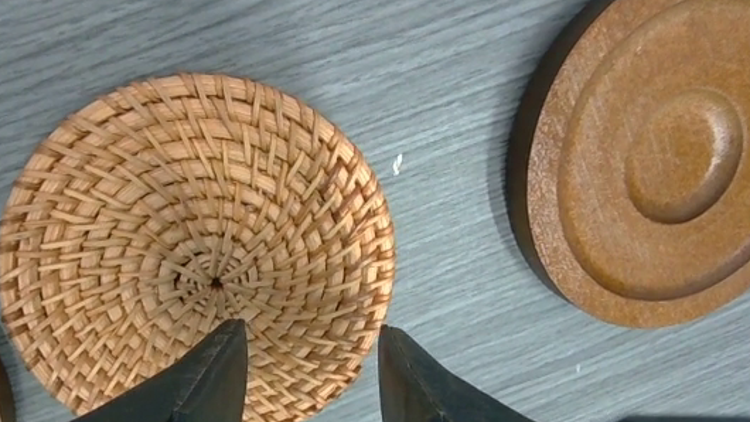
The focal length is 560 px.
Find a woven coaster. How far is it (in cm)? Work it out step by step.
Location: (194, 203)
Opposite edges: (2, 220), (391, 283)
Apparent size = √((391 − 2)² + (283 − 220)²) = 394 px
Real size ≈ 10.2 cm
Distance = focal length × real size / apparent size = 560 × 10.2 / 394 = 14.5 cm
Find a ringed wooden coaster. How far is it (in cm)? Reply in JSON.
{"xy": [640, 155], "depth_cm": 16.4}
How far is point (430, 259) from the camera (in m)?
0.168
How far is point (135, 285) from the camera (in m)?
0.148
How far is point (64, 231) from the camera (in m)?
0.138
